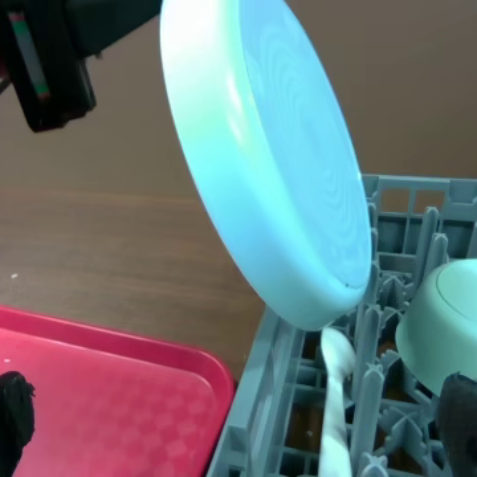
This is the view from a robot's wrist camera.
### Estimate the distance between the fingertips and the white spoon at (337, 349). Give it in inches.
The fingertips are 9.1 inches from the white spoon at (337, 349).

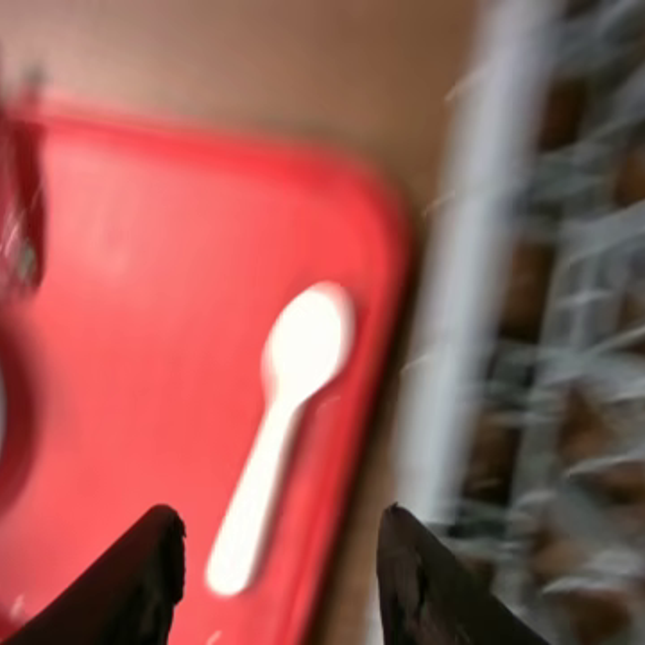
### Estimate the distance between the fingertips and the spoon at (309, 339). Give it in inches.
The fingertips are 7.5 inches from the spoon.

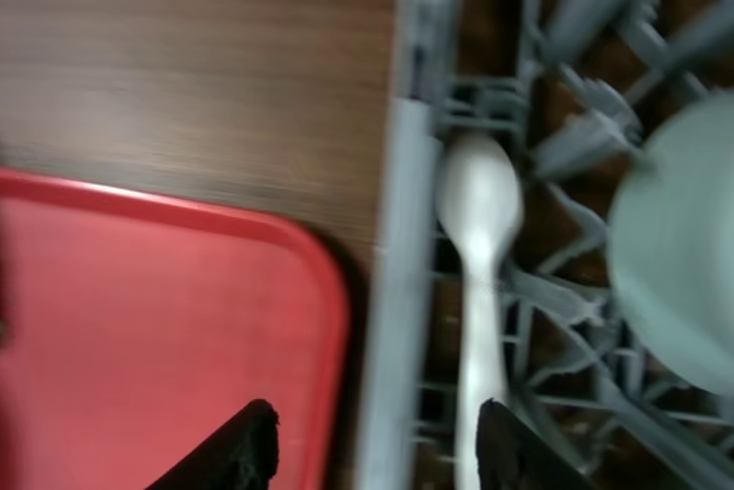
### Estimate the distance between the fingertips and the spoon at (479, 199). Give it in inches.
The fingertips are 5.0 inches from the spoon at (479, 199).

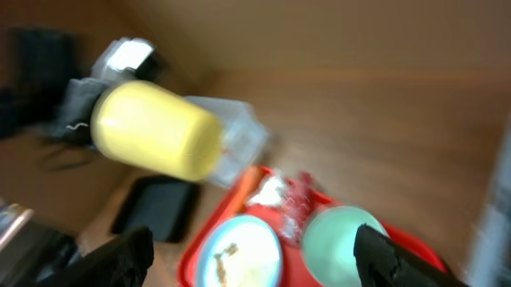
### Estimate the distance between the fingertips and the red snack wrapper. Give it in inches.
The fingertips are 15.1 inches from the red snack wrapper.

